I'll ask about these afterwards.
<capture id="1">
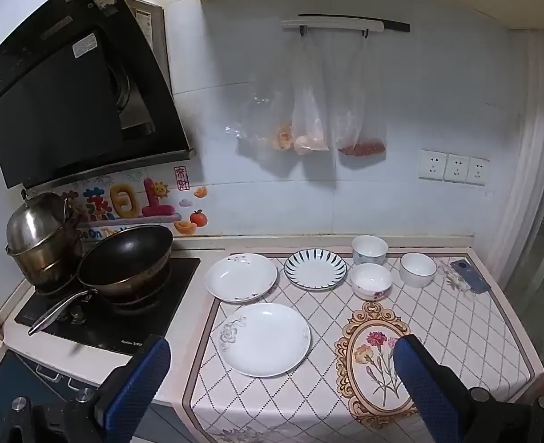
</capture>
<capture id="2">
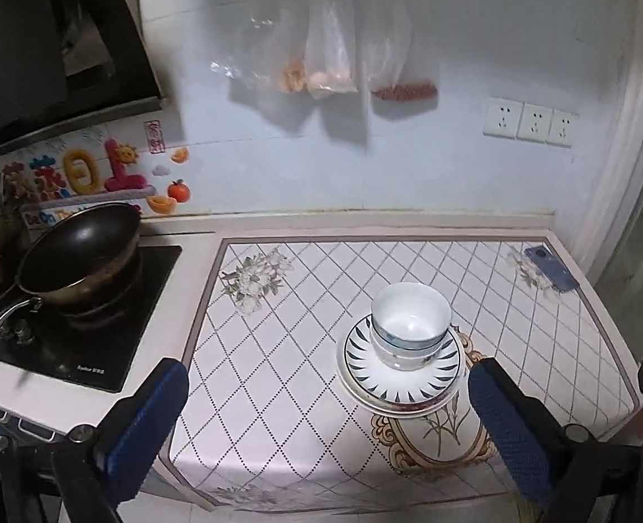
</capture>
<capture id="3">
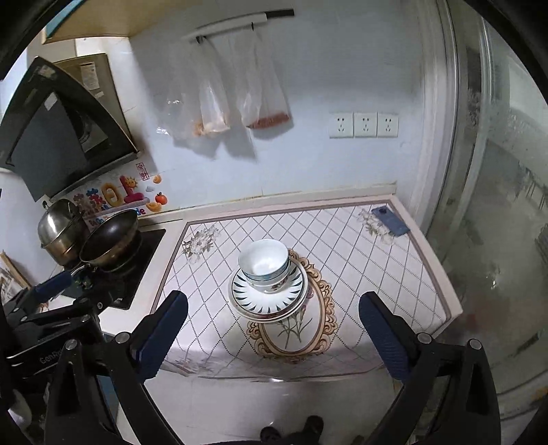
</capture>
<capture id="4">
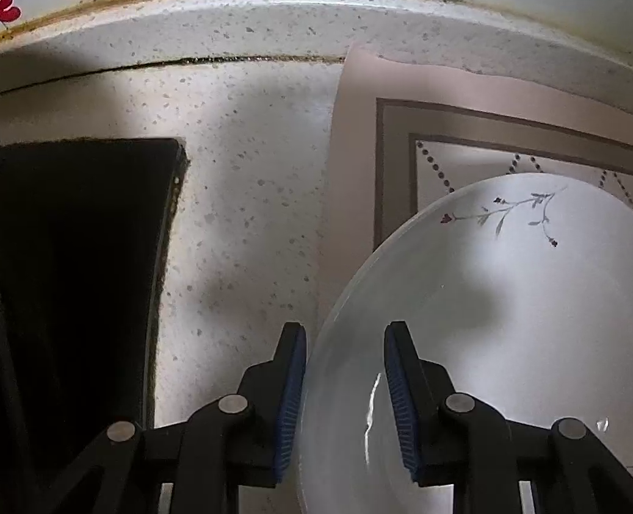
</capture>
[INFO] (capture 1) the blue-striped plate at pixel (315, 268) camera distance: 79.6cm
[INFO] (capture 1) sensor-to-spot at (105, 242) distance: 77.2cm
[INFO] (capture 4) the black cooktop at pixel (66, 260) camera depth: 17.0cm
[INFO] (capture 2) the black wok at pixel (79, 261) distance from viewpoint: 66.0cm
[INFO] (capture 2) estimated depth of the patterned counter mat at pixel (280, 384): 51.3cm
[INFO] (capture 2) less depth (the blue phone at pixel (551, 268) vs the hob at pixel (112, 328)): the hob
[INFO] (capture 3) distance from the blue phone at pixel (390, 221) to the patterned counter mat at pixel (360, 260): 21.7cm
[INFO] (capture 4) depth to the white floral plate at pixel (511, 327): 14.7cm
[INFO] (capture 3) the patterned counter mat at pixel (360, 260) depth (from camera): 56.8cm
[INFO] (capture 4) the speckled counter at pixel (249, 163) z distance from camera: 18.7cm
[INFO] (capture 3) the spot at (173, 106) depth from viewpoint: 50.2cm
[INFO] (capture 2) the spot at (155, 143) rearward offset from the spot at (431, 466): 27.7cm
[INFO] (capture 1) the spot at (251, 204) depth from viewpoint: 85.3cm
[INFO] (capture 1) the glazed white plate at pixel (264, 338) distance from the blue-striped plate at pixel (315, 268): 28.7cm
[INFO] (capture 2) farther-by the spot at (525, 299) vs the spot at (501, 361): 10.0cm
